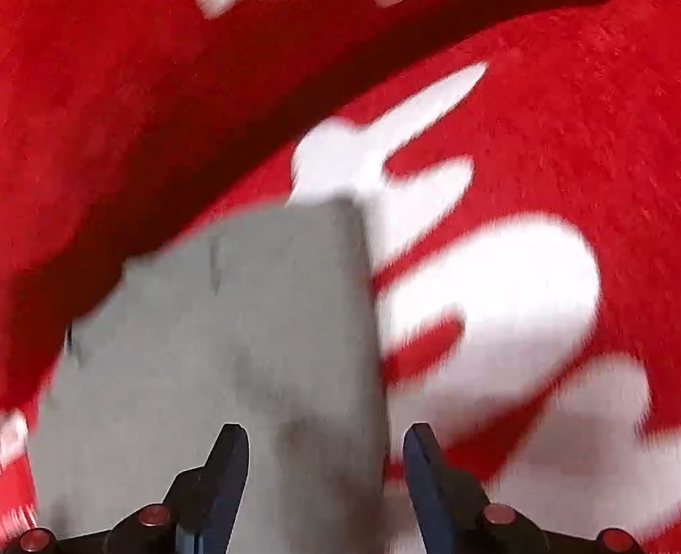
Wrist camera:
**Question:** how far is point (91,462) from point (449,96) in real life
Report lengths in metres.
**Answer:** approximately 0.35 metres

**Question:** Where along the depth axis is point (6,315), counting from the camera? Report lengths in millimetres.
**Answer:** approximately 296 millimetres

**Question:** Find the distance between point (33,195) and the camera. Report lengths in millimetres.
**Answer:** approximately 213 millimetres

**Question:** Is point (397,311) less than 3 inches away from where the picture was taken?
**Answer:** no

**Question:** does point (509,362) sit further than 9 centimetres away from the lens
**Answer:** yes

